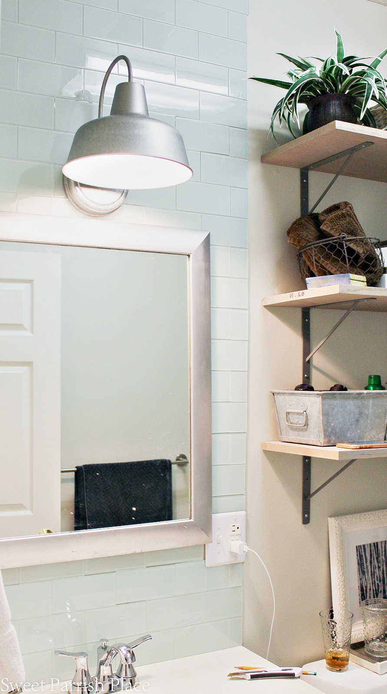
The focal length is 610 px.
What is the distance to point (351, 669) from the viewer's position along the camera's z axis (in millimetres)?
1581

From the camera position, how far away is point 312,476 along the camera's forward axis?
1.72m

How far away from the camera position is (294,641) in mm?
1668

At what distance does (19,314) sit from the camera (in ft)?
4.50

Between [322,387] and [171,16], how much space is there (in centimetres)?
109

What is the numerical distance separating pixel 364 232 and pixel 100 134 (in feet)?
2.88

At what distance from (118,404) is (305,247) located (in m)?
0.63

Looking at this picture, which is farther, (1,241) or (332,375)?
(332,375)

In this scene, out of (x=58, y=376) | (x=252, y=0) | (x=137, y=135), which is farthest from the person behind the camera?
(x=252, y=0)

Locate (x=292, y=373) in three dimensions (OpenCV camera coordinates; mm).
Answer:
(282, 76, 1718)

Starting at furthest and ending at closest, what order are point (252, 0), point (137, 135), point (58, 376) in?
1. point (252, 0)
2. point (58, 376)
3. point (137, 135)

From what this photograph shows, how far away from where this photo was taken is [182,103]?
5.18 feet

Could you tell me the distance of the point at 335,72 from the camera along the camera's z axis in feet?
5.03

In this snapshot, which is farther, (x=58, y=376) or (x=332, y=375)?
(x=332, y=375)

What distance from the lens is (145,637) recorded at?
137cm

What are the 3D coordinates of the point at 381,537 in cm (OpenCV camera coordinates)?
(55, 56, 179)

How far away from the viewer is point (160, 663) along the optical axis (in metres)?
1.46

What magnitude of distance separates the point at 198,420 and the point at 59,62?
0.92 metres

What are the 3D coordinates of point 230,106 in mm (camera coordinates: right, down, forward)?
(100, -655, 1647)

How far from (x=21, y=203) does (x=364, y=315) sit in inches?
41.2

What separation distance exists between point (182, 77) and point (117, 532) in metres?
1.16

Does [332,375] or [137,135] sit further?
[332,375]

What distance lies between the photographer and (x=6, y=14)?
4.52 feet
